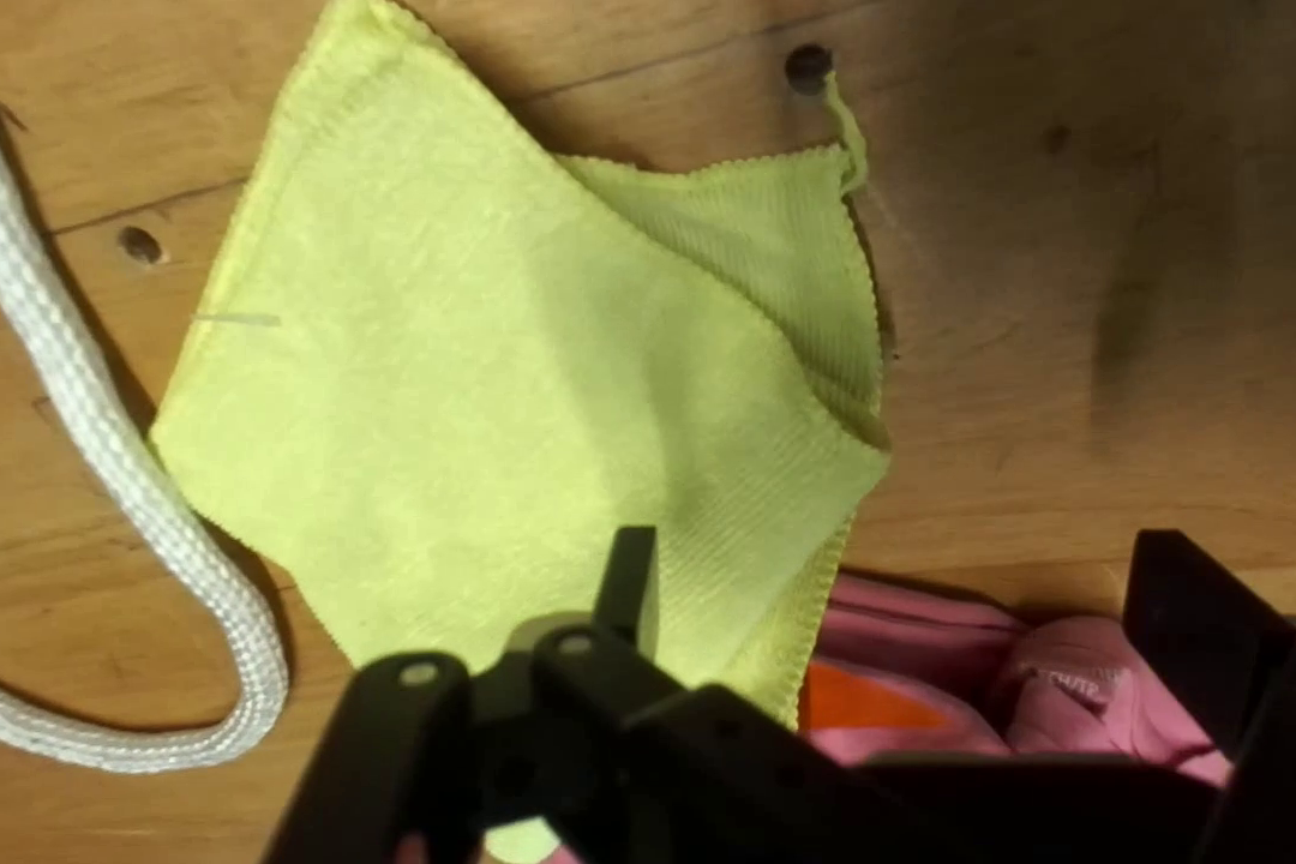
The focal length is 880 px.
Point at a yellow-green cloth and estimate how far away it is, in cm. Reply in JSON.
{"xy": [474, 372], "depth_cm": 18.5}
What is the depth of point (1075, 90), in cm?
16.3
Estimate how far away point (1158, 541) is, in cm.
15.2
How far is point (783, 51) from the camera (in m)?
0.17
